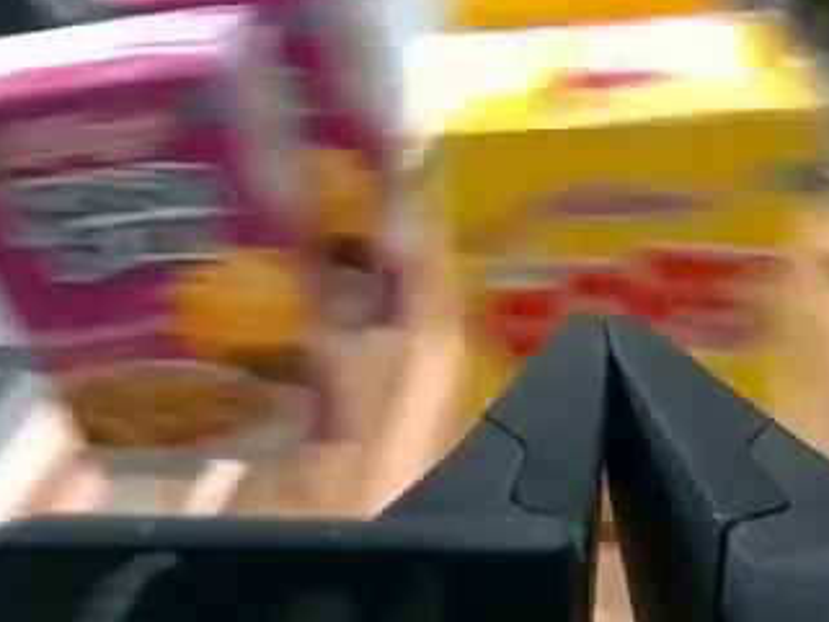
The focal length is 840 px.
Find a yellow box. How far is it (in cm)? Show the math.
Pixel: (621, 171)
Opposite edges: (443, 218), (818, 211)
Apparent size = √((818 - 443)² + (218 - 211)²) = 375 px
Physical size ≈ 6.8 cm
Distance from the camera = focal length × physical size / apparent size = 840 × 6.8 / 375 = 15.2 cm
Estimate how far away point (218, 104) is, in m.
0.184
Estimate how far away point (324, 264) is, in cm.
24.4
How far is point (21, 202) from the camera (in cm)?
18.8
